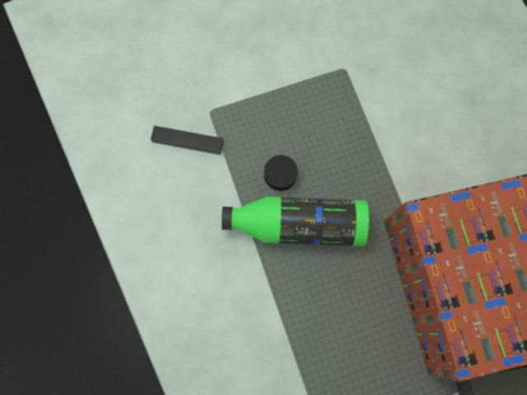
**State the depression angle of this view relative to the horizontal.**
approximately 76 deg

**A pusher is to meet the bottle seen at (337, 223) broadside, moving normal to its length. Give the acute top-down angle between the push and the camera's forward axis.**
approximately 2 deg

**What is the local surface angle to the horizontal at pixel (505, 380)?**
approximately 0 deg

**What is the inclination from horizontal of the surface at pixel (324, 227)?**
approximately 26 deg

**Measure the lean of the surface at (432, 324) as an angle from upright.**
approximately 0 deg

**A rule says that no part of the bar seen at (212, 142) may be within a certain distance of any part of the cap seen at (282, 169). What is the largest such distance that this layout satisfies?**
approximately 63 millimeters

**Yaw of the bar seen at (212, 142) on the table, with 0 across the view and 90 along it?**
approximately 11 deg

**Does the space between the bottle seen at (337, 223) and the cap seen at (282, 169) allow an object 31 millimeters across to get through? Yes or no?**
no

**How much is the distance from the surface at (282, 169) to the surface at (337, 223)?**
approximately 108 millimeters

